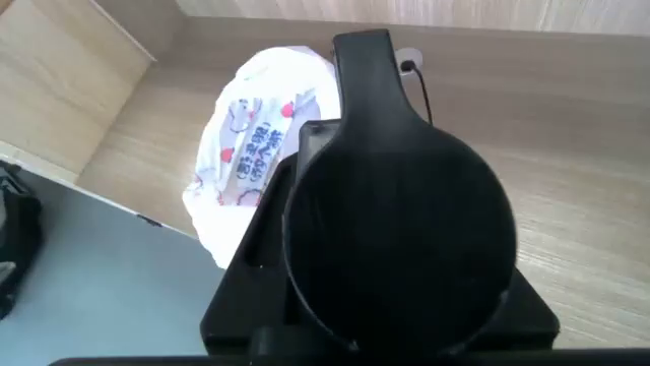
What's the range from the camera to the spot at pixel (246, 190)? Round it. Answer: Approximately 55 centimetres
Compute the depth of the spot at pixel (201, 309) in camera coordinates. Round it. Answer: Approximately 116 centimetres
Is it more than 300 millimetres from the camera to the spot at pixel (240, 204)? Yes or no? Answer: Yes
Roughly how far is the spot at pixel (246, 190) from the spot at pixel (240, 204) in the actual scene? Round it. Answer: Approximately 3 centimetres
